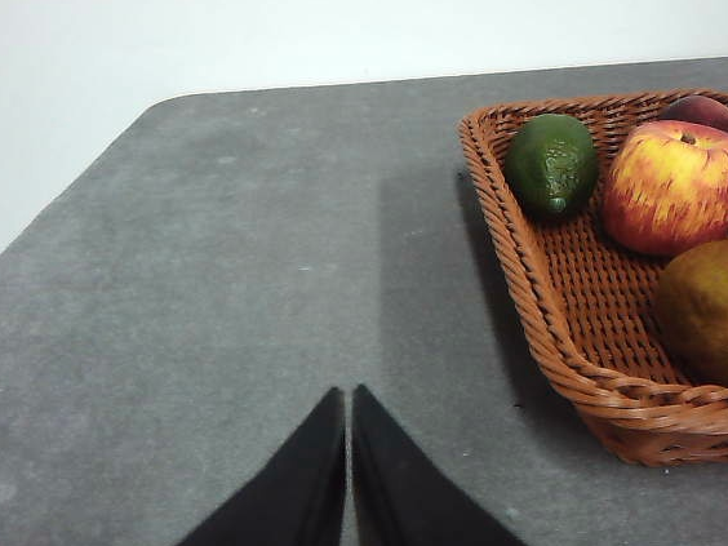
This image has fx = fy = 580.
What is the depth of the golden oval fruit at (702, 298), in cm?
25.5
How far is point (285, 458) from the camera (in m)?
0.092
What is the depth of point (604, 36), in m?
0.679
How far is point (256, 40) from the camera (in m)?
0.687
